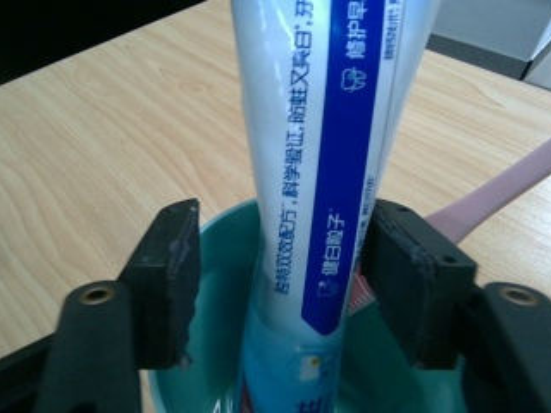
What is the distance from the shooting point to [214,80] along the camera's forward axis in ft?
1.17

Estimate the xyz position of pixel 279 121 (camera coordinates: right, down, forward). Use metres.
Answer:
(0.001, -0.015, 0.067)

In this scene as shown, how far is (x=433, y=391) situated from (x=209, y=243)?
79 mm

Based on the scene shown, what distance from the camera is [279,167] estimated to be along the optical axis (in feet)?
0.23

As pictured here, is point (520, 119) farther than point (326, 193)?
Yes

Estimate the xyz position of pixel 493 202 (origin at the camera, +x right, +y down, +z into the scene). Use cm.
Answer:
(5.3, -0.1, 9.4)

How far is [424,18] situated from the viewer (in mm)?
66

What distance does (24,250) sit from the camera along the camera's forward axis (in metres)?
0.23

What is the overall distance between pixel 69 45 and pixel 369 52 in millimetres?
685

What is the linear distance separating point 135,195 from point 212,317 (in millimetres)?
158

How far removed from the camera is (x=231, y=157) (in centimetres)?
28.6

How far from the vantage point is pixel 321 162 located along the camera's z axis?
6.9cm

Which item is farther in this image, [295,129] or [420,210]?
[420,210]

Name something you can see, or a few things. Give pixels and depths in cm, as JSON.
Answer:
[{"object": "tube", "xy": [317, 129], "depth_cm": 6.7}, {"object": "cup", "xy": [219, 250], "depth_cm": 12.6}, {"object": "toothbrush handle", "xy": [522, 176], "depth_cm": 9.1}]

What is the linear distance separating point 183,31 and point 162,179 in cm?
24.3

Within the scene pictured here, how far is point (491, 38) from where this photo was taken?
1343 millimetres

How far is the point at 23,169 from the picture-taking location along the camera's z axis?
11.14 inches
